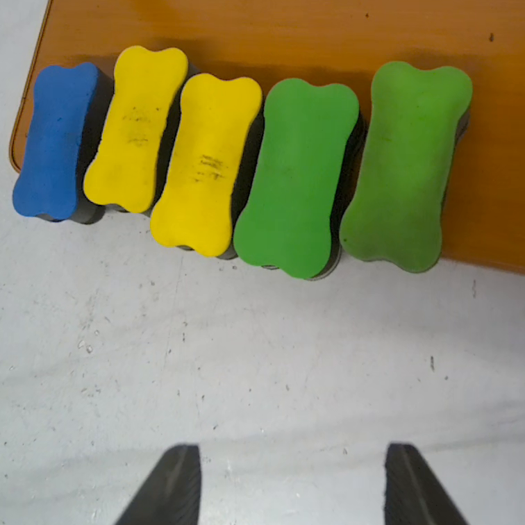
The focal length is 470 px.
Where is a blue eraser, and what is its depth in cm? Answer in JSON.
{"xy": [74, 93], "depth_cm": 22.2}
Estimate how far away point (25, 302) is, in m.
0.244
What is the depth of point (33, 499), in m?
0.221
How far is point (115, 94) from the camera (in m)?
0.213
